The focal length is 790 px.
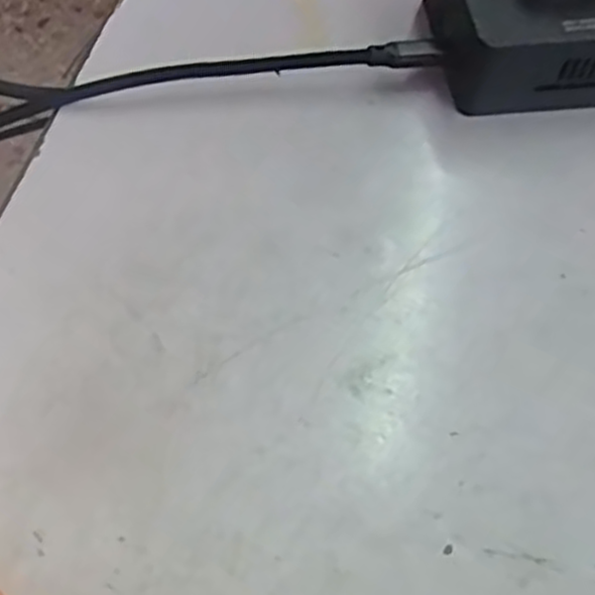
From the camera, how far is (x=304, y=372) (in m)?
0.24

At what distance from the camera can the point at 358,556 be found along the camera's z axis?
0.711ft

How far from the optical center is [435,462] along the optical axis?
23.3cm

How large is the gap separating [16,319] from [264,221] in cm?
9.1

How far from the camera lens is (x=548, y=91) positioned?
30.6cm

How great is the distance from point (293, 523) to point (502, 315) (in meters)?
0.10

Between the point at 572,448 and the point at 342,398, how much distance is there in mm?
69

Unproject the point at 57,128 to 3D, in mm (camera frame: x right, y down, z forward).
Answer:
(-90, -63, 291)

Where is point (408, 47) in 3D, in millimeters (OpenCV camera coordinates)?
(41, -93, 304)

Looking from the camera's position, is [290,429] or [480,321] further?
[480,321]

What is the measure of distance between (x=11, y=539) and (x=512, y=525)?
13.9 centimetres

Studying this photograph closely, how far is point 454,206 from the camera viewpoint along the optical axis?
0.943ft

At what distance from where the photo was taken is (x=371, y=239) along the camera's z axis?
274 millimetres

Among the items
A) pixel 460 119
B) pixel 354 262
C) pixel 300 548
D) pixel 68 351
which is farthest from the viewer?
pixel 460 119

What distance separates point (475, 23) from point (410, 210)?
69 millimetres

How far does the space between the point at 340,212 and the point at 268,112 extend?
0.05 metres

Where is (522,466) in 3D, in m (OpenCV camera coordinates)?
(0.065, 0.049, 0.236)

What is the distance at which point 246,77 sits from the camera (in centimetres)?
30.5

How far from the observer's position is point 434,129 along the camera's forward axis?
308mm

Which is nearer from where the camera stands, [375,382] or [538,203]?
[375,382]

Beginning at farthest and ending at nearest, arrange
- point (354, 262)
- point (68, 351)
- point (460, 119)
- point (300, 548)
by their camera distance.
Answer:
1. point (460, 119)
2. point (354, 262)
3. point (68, 351)
4. point (300, 548)

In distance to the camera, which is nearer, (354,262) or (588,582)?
(588,582)

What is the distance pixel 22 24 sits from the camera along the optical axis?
4.911 ft
